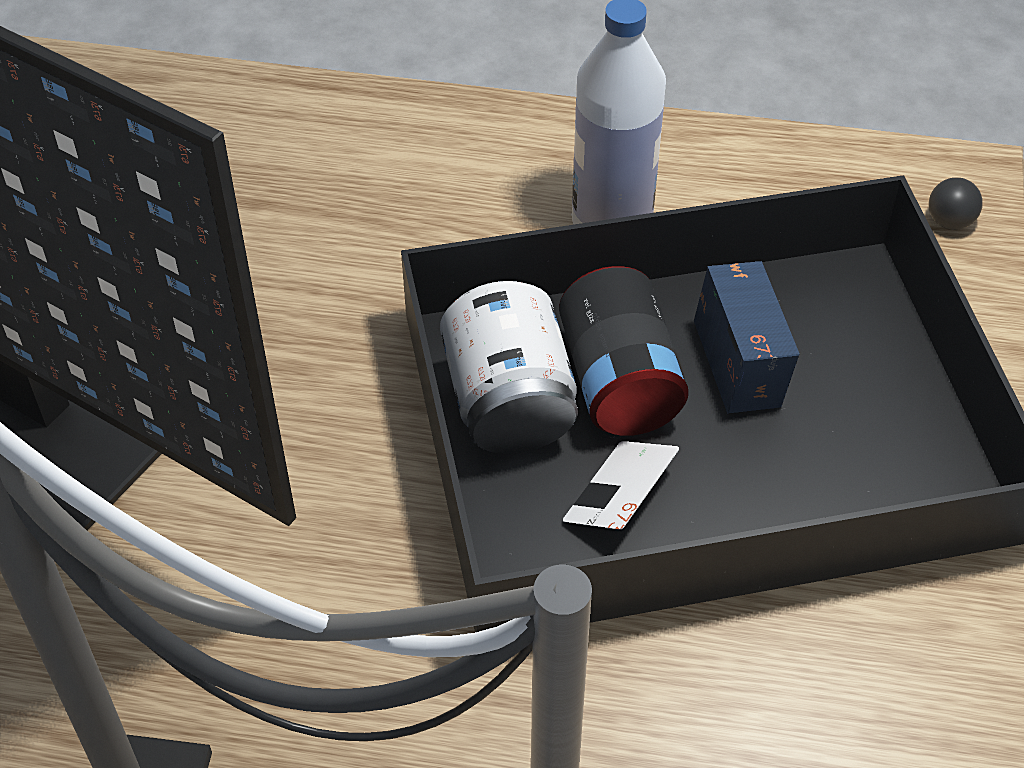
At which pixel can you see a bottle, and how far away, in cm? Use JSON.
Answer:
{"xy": [618, 120], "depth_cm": 121.7}

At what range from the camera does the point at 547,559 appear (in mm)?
1132

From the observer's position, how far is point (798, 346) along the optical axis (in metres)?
1.25

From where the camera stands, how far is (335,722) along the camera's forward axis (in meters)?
1.06

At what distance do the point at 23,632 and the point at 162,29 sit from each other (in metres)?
1.68

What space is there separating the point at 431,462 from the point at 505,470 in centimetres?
5.5

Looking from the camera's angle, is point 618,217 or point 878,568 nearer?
point 878,568

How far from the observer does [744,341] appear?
46.13 inches

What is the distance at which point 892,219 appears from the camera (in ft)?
4.25

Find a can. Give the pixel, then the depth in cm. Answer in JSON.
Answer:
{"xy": [622, 351], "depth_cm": 115.6}

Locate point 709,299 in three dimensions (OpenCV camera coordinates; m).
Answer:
(0.149, -0.064, 1.221)

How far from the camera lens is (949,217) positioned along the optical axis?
130.9 centimetres

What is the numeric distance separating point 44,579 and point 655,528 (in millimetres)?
500

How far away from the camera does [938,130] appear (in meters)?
2.44

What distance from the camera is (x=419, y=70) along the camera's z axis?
252.6 centimetres

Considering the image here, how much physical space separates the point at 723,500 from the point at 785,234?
9.73 inches

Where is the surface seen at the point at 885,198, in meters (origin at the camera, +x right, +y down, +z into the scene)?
(0.296, -0.147, 1.279)

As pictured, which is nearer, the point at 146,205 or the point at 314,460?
the point at 146,205
